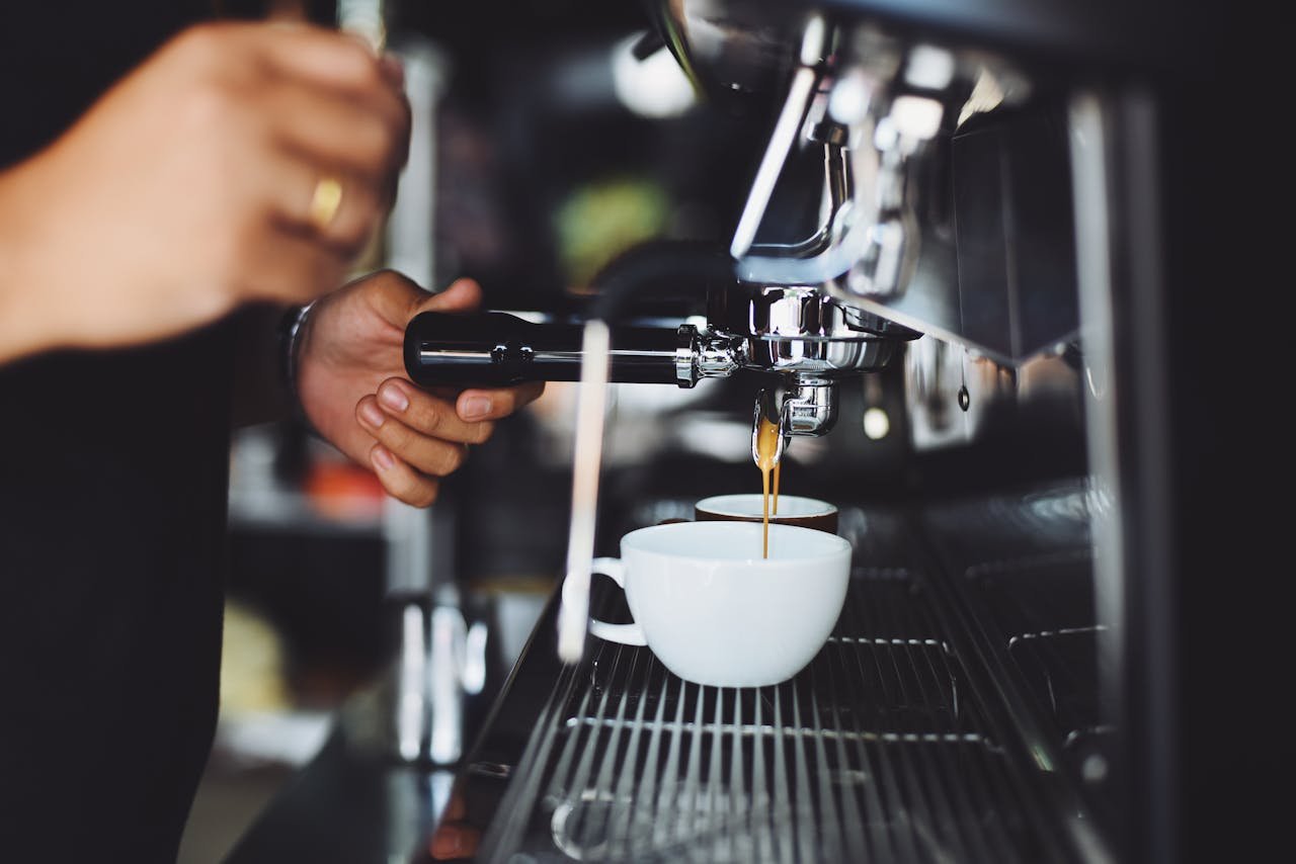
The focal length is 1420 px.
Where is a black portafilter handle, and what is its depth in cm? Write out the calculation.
Location: (529, 351)
Edge pixels: (405, 349), (690, 349)
Span in pixels = 690 − 405 = 285 px
True span ≈ 13.0 cm
Distance from the camera = focal length × true span / span in pixels = 1420 × 13.0 / 285 = 64.8 cm
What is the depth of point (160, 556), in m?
0.656
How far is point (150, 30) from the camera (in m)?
0.666
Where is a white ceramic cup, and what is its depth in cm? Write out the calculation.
Location: (730, 599)
Edge pixels: (595, 619), (843, 599)
Span in pixels = √((843 − 595)² + (619 − 599)²) = 249 px
True span ≈ 10.0 cm
Distance from the camera = focal length × true span / span in pixels = 1420 × 10.0 / 249 = 57.0 cm
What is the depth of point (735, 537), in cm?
64.5
